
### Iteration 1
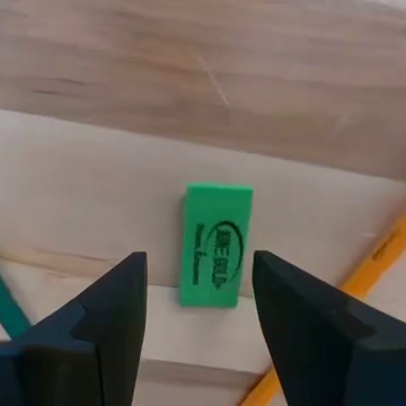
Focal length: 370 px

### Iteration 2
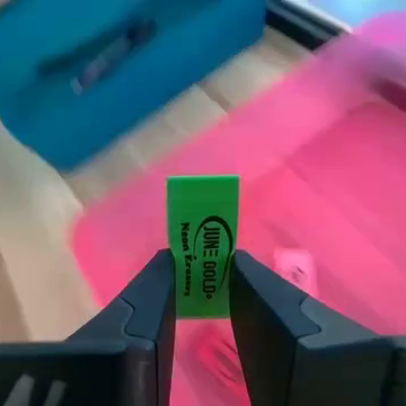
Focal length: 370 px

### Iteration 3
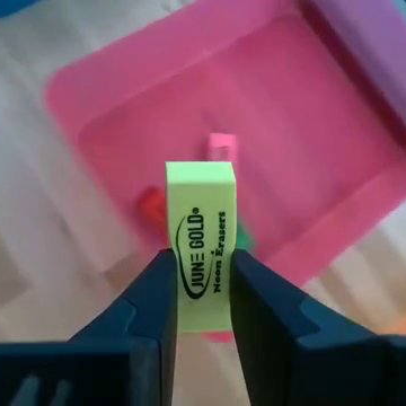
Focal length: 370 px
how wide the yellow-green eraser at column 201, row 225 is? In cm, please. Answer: 1.8 cm
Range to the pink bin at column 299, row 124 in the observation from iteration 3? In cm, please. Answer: 31.0 cm
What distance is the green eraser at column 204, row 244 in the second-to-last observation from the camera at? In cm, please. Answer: 9.7 cm
